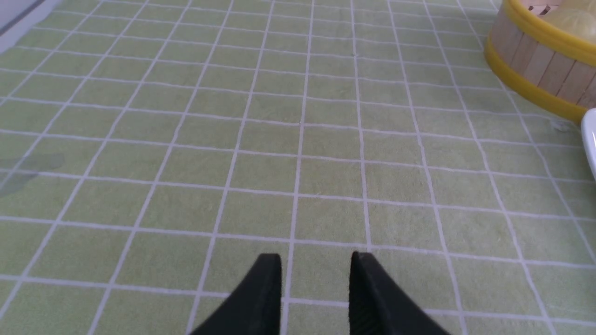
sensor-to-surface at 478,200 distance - 298 millimetres
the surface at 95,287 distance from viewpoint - 232 millimetres
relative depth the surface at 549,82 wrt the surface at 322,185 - 77 millimetres
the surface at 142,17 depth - 466 millimetres
